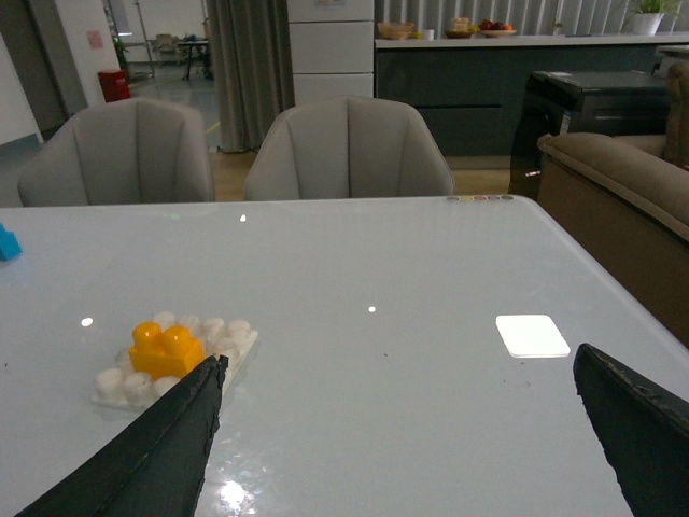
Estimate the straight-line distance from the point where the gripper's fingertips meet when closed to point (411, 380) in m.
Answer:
0.37

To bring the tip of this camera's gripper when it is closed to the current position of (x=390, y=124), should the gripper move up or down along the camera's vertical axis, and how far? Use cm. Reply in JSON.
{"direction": "up", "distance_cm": 32.5}

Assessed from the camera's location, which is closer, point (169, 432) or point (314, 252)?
point (169, 432)

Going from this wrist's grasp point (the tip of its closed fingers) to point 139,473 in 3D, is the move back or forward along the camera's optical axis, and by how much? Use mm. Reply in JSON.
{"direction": "back", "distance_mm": 29}

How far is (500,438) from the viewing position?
1.280 feet

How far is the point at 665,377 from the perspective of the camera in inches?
17.83

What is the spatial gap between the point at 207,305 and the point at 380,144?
54.2 cm

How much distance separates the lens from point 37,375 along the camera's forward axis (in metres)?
0.47

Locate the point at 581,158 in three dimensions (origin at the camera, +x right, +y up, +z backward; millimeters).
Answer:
(683, 302, -1226)

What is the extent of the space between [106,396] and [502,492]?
37.3cm

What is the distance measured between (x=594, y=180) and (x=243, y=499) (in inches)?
47.65

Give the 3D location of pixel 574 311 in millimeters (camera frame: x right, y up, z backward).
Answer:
(298, -63, -554)

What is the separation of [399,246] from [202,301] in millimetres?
326

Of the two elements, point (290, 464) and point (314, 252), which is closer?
point (290, 464)

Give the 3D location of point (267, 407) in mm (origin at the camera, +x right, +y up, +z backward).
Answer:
(-77, -143, -425)

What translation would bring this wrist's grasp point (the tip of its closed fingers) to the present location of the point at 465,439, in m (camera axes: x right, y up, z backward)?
(0.103, -0.139, -0.290)

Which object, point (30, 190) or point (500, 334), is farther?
point (30, 190)

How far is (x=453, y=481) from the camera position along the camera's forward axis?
1.168ft

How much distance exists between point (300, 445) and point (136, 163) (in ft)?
2.78

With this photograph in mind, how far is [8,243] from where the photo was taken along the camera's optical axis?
0.69 m

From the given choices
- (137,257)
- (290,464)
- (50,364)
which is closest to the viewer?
(290,464)

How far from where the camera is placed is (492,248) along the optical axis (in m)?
0.70

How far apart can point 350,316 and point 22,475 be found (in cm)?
36.0

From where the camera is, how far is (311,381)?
45.4 centimetres

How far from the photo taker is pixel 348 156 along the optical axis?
3.100 ft

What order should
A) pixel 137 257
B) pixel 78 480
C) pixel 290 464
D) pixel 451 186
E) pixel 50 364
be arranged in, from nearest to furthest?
pixel 78 480, pixel 290 464, pixel 50 364, pixel 137 257, pixel 451 186

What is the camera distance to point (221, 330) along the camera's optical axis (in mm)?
485
